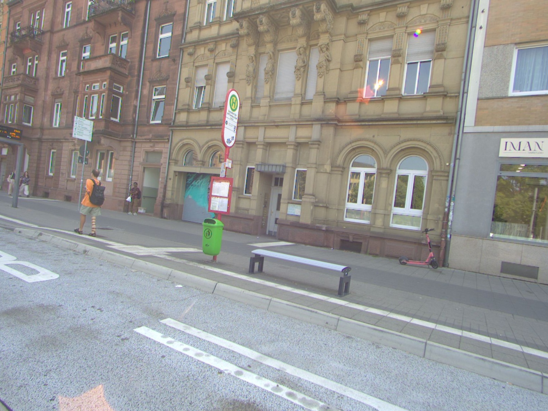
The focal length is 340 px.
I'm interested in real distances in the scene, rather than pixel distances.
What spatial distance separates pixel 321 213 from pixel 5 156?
95.7 feet

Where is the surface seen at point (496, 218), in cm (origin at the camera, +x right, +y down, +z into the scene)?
(711, 39, 1103)

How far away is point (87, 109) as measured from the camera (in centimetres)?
2015

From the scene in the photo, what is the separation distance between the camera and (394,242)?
12.1 metres

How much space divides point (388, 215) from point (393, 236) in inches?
34.2

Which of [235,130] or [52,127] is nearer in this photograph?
[235,130]

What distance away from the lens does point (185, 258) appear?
7118mm

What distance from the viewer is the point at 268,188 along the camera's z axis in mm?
15556

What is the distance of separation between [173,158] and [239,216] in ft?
18.9

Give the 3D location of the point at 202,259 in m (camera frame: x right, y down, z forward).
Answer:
(-1.56, 1.14, 7.31)

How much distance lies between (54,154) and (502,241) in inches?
1099

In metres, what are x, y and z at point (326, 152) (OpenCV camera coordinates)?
(2.07, -1.99, 13.40)

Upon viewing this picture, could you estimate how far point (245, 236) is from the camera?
1399 cm

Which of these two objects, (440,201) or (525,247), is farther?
(440,201)

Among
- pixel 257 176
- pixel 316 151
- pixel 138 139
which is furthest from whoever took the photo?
pixel 138 139

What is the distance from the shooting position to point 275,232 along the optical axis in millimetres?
15532

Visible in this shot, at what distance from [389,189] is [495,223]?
3.42m

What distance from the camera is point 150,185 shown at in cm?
2001

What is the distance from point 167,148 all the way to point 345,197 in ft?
33.6

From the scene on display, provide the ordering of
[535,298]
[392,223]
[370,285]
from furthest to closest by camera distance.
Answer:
1. [392,223]
2. [535,298]
3. [370,285]

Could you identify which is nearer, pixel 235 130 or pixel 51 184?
pixel 235 130

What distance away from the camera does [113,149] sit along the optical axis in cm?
1981

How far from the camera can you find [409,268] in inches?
400
